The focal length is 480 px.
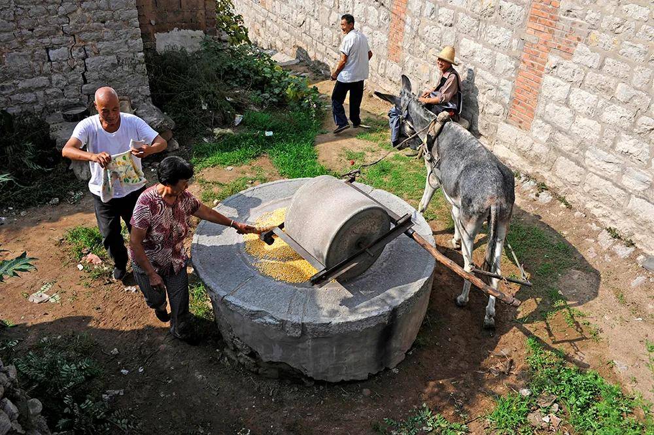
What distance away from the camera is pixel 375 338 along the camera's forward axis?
3.81m

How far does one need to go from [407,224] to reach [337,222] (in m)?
0.64

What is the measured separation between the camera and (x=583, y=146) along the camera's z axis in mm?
5801

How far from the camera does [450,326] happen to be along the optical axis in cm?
461

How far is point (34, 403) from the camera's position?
3.01 meters

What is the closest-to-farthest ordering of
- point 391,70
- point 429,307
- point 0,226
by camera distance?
1. point 429,307
2. point 0,226
3. point 391,70

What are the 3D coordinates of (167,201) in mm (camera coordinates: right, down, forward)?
(-1199, -123, 3584)

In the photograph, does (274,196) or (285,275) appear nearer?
(285,275)

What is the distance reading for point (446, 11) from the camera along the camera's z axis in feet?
24.1

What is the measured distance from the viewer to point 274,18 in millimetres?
12469

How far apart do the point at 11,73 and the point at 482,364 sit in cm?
715

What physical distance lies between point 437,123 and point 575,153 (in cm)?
225

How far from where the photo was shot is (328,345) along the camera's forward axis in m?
3.71

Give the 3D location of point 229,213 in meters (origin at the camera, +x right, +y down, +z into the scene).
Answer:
(-0.96, -0.04, 4.73)

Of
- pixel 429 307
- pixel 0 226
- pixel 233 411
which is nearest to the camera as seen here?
pixel 233 411

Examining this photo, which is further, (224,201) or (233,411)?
(224,201)

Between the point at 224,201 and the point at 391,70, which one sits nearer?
the point at 224,201

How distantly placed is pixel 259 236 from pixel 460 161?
2034mm

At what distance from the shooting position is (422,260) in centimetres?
419

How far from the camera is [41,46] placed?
6715 millimetres

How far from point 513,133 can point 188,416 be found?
5.48 metres

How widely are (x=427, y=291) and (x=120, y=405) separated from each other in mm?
2663

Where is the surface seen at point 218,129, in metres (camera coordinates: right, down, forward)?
(-1.76, -1.41, 7.69)
